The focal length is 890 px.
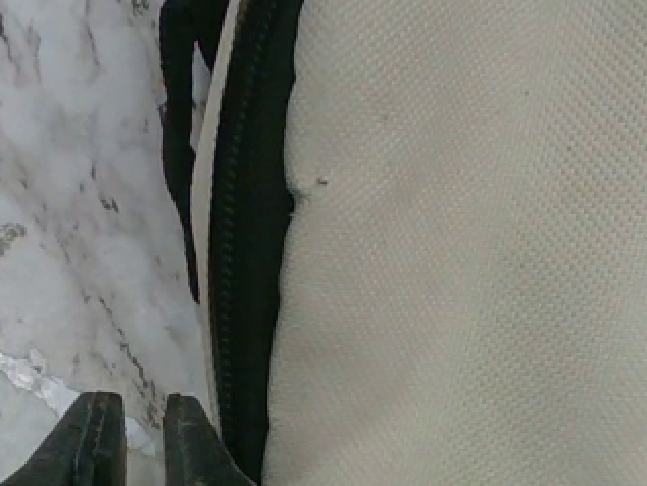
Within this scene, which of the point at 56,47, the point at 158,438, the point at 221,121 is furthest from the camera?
the point at 56,47

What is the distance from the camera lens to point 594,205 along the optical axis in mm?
131

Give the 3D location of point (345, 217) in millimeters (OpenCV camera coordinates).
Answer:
(3, -4, 132)

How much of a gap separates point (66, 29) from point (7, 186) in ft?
0.125

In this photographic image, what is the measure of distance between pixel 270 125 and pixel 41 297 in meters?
0.077

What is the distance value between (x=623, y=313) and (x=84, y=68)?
4.78 inches

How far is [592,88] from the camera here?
0.131 m

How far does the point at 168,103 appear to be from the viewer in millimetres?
181

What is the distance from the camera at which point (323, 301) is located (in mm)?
133

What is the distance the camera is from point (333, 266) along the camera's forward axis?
0.133 metres

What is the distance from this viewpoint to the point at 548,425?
132 mm

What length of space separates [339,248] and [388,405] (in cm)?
2.5

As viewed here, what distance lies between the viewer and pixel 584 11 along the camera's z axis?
0.430 feet

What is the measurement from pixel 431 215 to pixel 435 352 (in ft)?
0.066

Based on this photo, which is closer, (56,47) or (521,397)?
(521,397)

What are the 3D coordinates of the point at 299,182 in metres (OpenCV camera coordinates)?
(-0.004, -0.009, 0.130)

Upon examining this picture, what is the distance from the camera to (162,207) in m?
0.184

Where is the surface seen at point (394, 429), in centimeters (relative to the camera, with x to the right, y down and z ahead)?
(1.0, 2.8, 13.5)

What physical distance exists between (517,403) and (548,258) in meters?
0.021

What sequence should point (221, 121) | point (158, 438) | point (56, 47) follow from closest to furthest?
point (221, 121)
point (158, 438)
point (56, 47)

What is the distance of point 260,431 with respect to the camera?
0.138m

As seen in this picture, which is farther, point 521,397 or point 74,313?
point 74,313

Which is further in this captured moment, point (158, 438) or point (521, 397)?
point (158, 438)
